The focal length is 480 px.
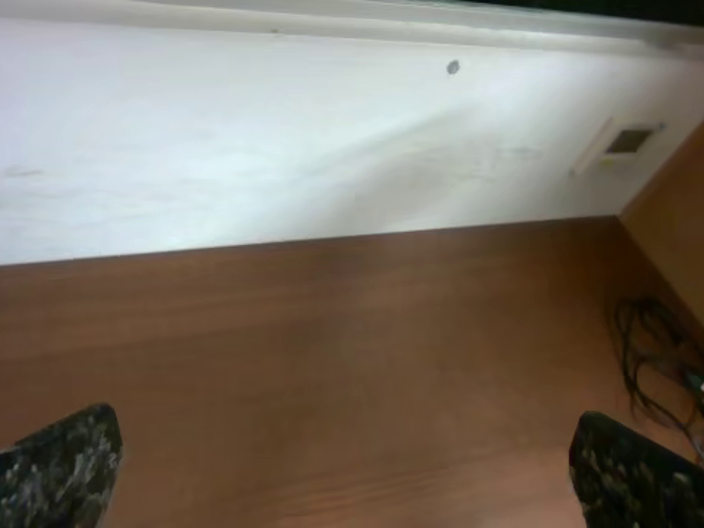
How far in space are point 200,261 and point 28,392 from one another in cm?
28.3

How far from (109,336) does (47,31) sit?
0.377 m

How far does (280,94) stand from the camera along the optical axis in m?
0.583

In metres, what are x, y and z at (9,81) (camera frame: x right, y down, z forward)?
(-0.348, -0.185, 0.481)

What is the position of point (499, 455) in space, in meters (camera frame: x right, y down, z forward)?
(0.206, 0.268, 0.661)

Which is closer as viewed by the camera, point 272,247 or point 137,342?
point 137,342

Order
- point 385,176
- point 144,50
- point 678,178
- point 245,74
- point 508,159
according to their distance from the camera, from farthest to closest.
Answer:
point 678,178 > point 508,159 > point 385,176 > point 245,74 > point 144,50

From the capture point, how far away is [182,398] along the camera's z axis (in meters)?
0.618

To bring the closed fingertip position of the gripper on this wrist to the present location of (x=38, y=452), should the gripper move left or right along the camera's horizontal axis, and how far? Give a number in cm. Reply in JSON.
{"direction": "left", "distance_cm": 4.8}

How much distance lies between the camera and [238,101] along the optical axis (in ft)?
1.884

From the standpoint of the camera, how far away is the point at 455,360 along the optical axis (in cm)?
74.3

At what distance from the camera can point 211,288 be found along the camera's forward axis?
0.730 m

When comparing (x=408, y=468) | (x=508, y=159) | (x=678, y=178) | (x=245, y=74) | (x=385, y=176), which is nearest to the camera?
(x=245, y=74)

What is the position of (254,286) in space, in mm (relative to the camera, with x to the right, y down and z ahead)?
(-153, 36, 748)

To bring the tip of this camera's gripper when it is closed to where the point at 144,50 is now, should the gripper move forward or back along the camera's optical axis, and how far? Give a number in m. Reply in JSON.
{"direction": "forward", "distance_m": 0.401}

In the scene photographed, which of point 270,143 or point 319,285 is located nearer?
point 270,143

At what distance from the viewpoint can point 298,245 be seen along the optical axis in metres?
0.819

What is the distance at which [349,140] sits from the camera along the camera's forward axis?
674 mm

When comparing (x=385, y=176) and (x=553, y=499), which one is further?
(x=385, y=176)

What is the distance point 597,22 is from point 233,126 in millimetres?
548

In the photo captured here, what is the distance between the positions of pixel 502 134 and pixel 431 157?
0.118m

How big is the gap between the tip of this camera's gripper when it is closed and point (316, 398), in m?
0.583

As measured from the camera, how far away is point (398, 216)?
2.783ft

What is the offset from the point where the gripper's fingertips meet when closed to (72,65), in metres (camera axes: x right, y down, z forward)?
(-0.286, -0.238, 0.391)

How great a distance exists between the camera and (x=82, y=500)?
0.083m

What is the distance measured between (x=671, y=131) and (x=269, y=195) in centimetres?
75.2

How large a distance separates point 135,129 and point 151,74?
78mm
